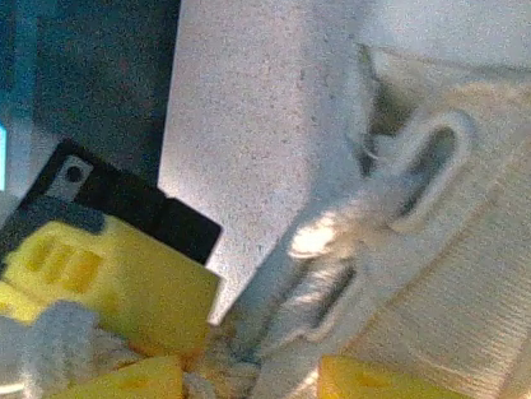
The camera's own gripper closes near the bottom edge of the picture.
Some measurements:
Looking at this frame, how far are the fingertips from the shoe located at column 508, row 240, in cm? Distance from the claw tips to the shoe located at column 508, row 240 is estimated at 5.1 cm.
